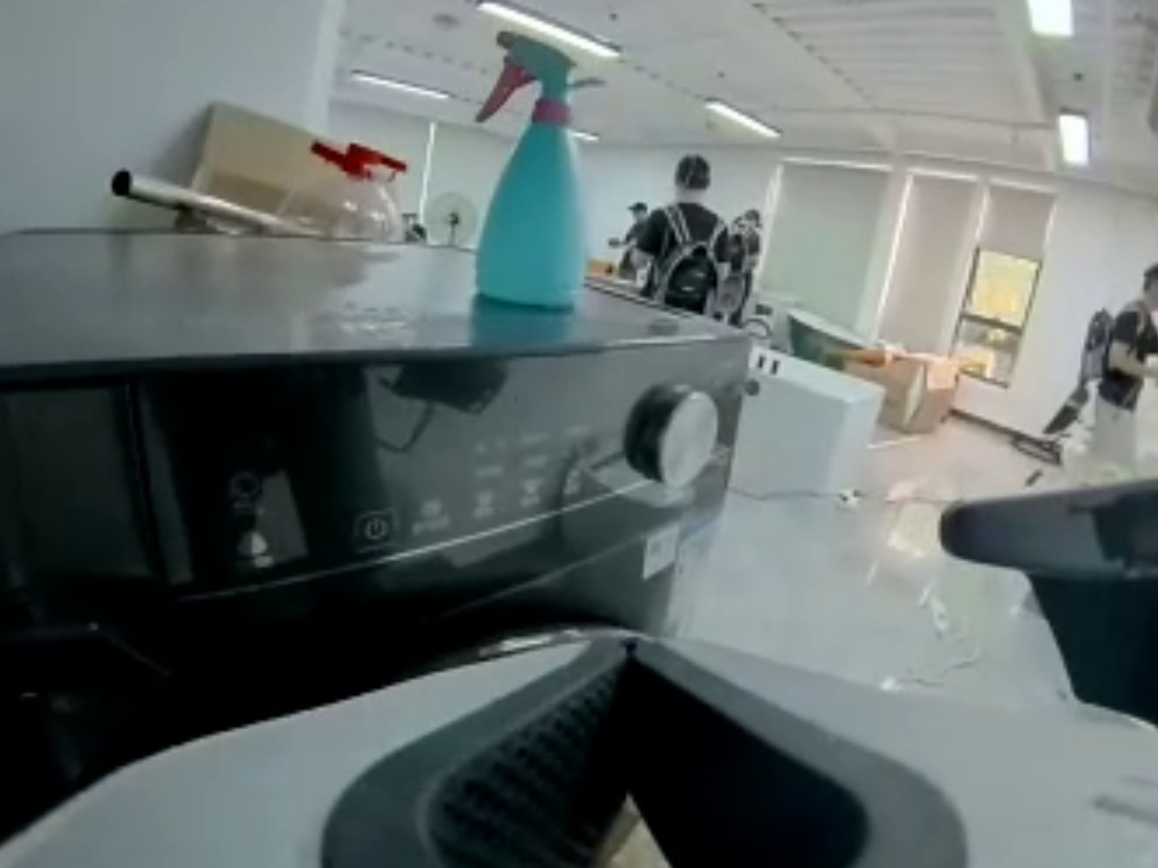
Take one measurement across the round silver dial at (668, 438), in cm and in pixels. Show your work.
Physical span ≈ 6.1 cm
Edge pixels: (652, 481), (688, 390)
Span in the image = √((688 − 652)² + (481 − 390)²) = 98 px
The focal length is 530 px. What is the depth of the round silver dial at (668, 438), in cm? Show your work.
Depth = focal length × physical span / span in the image = 530 × 6.1 / 98 = 33.0 cm
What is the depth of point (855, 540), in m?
2.396
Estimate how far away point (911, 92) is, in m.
3.825
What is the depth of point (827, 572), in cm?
210.6
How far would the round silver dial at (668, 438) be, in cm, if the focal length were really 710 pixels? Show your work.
Depth = focal length × physical span / span in the image = 710 × 6.1 / 98 = 44.2 cm
